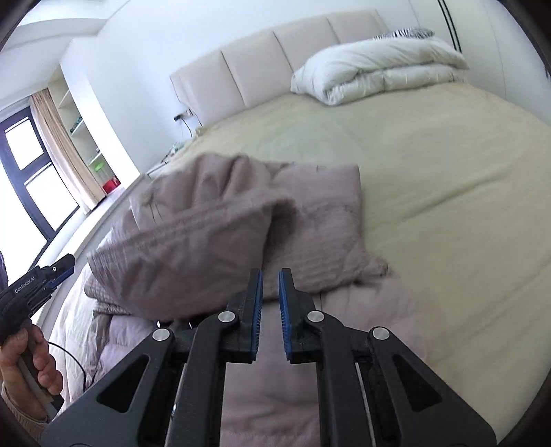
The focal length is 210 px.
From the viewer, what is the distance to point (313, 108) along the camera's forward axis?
2.758 feet

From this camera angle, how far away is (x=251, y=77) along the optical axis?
1.37 m

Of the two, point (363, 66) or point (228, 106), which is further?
point (228, 106)

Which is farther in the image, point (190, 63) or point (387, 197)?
point (190, 63)

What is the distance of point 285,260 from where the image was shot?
0.606 feet

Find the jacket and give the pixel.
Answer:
[206, 234]

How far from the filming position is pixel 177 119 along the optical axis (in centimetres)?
175.7

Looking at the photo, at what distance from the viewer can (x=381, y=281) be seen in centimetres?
15.3

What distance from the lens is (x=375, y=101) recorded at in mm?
618

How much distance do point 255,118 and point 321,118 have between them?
24.59 inches

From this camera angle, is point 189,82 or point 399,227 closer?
point 399,227

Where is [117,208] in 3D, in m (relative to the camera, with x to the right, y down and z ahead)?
(-1.258, -0.107, 1.435)

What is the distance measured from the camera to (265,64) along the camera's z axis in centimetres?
129.7

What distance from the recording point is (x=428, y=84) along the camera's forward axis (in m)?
0.57

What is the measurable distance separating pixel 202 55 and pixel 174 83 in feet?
1.19

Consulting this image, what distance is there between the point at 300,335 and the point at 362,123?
595 mm

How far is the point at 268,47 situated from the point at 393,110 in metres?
1.26

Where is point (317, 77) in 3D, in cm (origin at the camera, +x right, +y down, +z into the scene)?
(19.3, -58.7, 70.9)
